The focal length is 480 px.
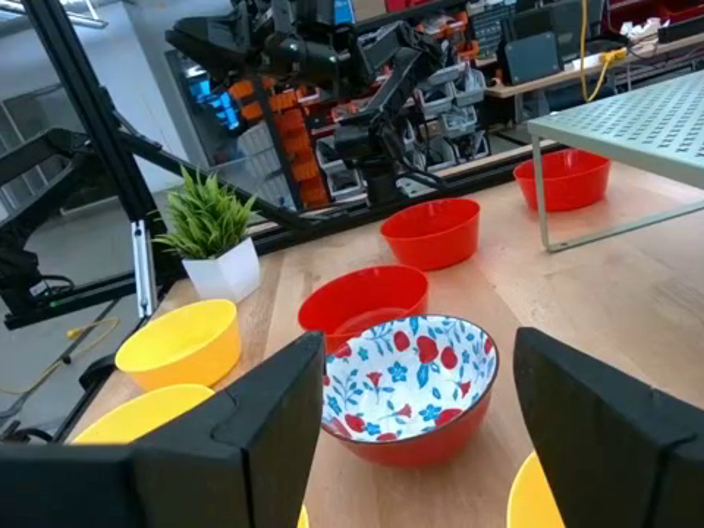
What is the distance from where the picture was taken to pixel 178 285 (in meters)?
0.744

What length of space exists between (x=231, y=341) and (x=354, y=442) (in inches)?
9.16

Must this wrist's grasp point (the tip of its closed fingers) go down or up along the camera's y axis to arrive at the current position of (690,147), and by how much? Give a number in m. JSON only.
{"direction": "up", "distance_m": 0.085}

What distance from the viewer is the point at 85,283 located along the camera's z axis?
83.2 cm

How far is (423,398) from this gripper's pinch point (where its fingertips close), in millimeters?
231

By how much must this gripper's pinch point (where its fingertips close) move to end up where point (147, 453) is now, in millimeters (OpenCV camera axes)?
(-31, -4, -70)

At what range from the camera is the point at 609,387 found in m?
0.073

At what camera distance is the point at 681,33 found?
2.165m

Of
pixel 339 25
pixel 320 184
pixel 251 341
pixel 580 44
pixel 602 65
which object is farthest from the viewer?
pixel 320 184

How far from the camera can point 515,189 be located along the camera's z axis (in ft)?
2.275

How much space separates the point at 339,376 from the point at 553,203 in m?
0.382

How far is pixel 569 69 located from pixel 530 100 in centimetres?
31.2

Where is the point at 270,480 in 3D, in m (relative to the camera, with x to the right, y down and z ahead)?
(-0.012, 0.031, 0.068)

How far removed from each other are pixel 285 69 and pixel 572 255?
15.42 inches

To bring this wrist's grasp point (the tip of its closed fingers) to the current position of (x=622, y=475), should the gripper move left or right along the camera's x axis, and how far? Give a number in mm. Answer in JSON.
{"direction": "right", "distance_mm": 24}

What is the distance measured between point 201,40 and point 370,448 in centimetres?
46.0

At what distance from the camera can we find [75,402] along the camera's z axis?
0.497 metres

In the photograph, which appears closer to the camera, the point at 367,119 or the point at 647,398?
the point at 647,398

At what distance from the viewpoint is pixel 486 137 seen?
2.314 metres

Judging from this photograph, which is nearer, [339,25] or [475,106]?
[339,25]

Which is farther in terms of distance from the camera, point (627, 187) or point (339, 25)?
point (339, 25)

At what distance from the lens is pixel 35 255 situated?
78.7cm

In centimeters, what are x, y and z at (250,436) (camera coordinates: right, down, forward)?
(-1.3, 2.2, 6.1)

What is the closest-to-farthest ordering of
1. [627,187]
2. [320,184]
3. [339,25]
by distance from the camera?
[627,187], [339,25], [320,184]

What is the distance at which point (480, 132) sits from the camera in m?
2.278

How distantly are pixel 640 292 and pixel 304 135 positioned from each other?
2.523m

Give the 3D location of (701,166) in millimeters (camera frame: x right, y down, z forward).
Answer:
(177, -49, 232)
